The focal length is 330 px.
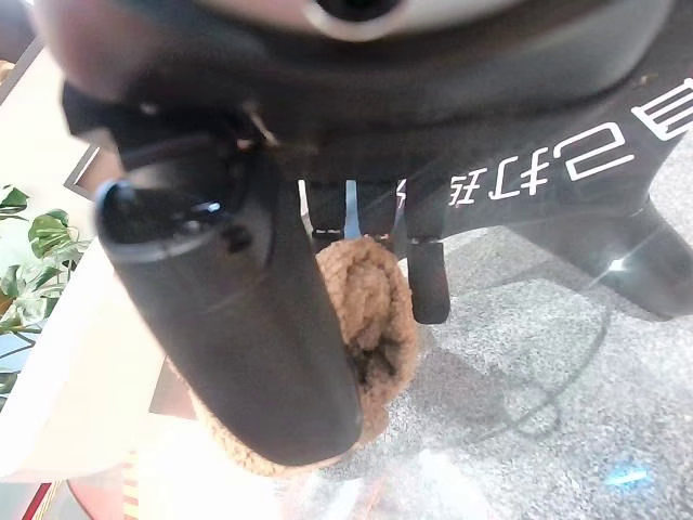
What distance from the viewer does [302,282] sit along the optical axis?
6.6cm

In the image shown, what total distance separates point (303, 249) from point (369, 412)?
0.057 metres

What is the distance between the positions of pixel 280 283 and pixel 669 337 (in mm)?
476

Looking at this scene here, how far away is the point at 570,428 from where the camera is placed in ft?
1.234

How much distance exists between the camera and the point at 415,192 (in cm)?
10.0

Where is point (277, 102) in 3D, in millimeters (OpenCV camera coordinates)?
(-10, -26, 50)

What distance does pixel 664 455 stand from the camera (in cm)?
31.7

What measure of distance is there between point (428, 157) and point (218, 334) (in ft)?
0.174

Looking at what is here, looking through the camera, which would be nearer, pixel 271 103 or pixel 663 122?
pixel 271 103

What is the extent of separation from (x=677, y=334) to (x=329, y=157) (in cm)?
47.4

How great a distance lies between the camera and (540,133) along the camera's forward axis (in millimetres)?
60

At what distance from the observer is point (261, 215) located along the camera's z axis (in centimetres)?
5.6

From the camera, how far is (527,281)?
480 millimetres

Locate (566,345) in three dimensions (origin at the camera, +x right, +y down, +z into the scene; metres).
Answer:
(0.282, 0.094, 0.414)

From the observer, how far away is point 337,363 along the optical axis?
79 mm

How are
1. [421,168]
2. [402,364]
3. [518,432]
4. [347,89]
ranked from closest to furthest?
[347,89] → [421,168] → [402,364] → [518,432]

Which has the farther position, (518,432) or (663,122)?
(518,432)
